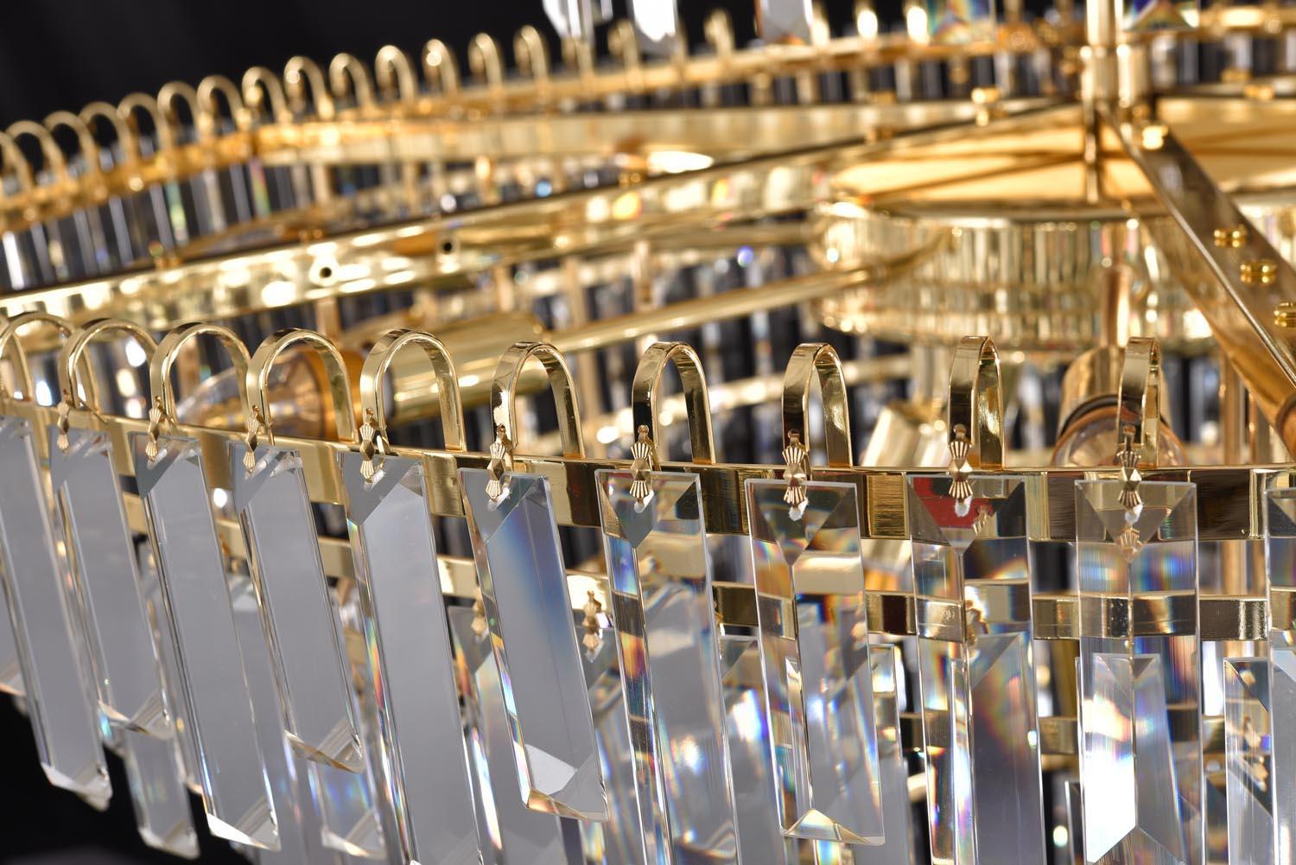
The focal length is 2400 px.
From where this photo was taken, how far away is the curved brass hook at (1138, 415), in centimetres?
The distance between the lens and the curved brass hook at (1138, 415) is 61.5 centimetres.
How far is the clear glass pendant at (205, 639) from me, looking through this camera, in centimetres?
Measured from the camera, the clear glass pendant at (205, 639) is 71.1 centimetres away.
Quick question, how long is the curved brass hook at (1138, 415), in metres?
Physically, the curved brass hook at (1138, 415) is about 0.044 metres in length.
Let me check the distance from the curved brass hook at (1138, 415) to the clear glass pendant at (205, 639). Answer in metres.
As the crow flies, the curved brass hook at (1138, 415) to the clear glass pendant at (205, 639) is 0.282 metres.
